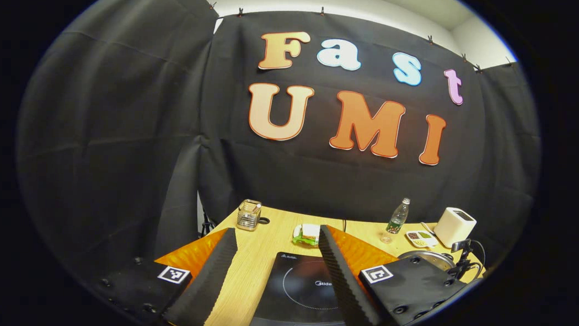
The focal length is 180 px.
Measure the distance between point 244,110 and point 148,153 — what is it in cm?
56.4

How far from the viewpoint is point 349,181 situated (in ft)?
2.854

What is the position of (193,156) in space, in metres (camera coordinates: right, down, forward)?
(-0.482, -0.029, 0.799)

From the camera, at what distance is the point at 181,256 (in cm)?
8.6

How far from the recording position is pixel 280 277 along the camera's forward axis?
357mm

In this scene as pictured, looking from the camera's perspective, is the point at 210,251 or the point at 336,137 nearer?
the point at 210,251

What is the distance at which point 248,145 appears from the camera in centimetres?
94.0

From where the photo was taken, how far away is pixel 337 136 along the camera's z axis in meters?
0.845

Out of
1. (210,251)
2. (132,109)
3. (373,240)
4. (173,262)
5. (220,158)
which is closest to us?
(173,262)

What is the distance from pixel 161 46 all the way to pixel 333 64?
859 millimetres

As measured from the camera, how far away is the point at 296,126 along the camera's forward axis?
2.871ft

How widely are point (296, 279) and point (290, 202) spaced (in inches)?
23.83

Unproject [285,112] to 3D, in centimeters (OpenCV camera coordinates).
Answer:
(-1.9, -29.1, 87.2)

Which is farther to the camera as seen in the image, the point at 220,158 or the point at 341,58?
the point at 220,158

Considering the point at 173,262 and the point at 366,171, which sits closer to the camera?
the point at 173,262

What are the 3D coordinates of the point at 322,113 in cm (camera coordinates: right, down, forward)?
(16.7, -27.5, 84.0)

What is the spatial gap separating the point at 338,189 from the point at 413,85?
79.0 cm

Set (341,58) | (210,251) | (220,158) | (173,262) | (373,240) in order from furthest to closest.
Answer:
(220,158) > (341,58) > (373,240) > (210,251) > (173,262)

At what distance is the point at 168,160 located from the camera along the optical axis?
64.5cm

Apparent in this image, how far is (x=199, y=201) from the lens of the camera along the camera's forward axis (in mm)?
1010

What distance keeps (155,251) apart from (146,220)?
185 millimetres

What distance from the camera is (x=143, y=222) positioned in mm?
504

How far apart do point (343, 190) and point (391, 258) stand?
0.834 m
